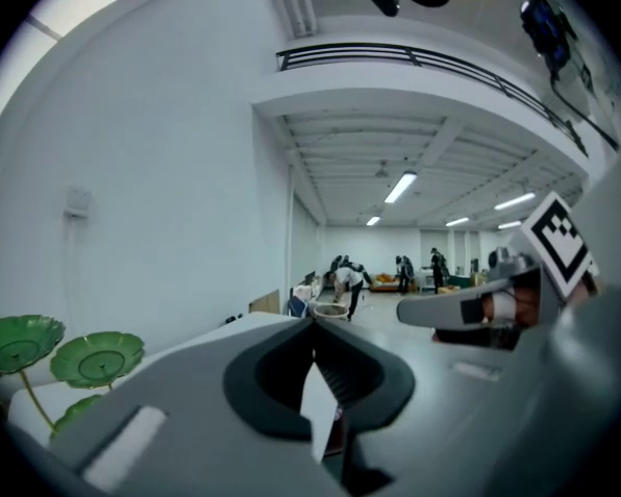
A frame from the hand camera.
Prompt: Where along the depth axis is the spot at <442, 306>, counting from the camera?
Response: about 10.4 cm

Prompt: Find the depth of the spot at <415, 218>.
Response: about 495.4 cm

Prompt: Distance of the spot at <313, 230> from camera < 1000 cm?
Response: yep

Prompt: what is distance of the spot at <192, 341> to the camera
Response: about 51.6 cm

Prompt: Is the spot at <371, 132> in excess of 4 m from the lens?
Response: nope

